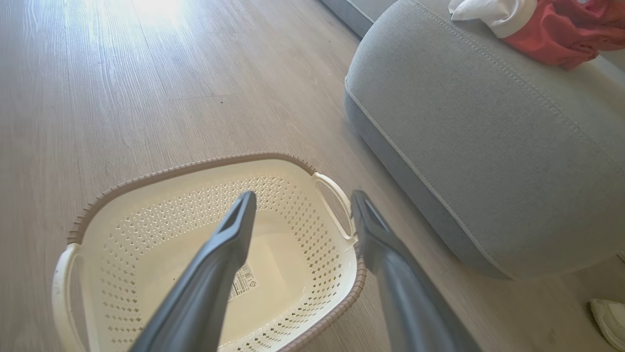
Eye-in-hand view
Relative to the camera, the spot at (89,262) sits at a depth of 0.232 m.
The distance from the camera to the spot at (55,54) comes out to 0.536 m.
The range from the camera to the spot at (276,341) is 0.261 m.
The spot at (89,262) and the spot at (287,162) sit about 0.252 m from each other.
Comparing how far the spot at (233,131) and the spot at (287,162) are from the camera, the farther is the spot at (233,131).
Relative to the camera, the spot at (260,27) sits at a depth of 0.882 m.
